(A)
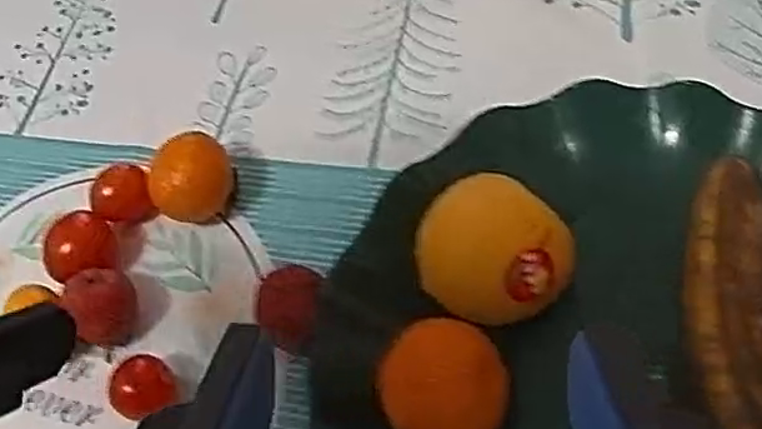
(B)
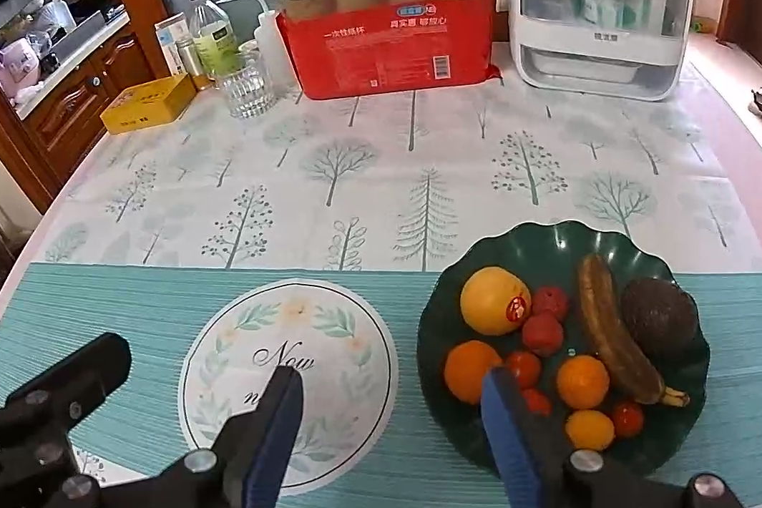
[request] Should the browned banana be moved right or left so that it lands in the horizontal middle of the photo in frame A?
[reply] left
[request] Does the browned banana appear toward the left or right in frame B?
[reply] right
